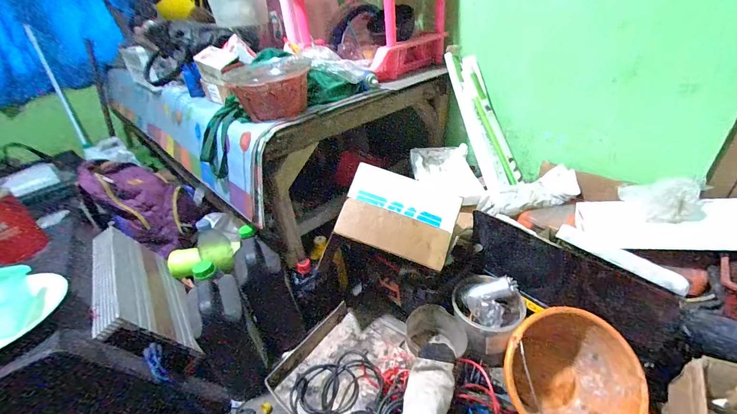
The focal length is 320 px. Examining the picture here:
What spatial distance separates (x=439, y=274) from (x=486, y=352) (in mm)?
219

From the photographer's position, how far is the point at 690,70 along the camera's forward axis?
2.313 feet

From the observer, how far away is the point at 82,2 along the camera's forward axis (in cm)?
168.6

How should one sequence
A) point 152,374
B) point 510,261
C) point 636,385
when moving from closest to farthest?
point 636,385
point 152,374
point 510,261

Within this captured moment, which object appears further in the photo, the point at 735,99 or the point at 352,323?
the point at 352,323

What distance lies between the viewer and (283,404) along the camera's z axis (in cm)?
78.4

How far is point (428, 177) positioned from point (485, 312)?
1.518 ft

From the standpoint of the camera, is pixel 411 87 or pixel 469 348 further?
pixel 411 87

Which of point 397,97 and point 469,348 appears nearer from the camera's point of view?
point 469,348

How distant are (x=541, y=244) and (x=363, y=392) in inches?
22.38

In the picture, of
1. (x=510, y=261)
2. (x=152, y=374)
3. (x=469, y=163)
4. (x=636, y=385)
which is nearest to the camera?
(x=636, y=385)

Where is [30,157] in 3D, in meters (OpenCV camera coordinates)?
(-2.053, -0.302, 1.949)

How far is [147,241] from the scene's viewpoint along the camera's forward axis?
43.51 inches

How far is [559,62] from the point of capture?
0.89 meters

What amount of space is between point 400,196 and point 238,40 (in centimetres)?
68.8

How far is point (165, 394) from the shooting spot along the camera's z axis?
0.71 meters

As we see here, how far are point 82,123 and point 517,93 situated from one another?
2058mm

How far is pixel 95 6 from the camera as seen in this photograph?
68.90 inches

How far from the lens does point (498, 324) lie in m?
0.76

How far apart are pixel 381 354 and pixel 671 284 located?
0.65 m

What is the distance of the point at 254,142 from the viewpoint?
2.368 feet

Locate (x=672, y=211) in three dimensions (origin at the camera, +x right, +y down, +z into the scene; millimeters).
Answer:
(636, 10, 670)

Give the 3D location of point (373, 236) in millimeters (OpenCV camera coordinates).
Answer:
(11, 69, 758)
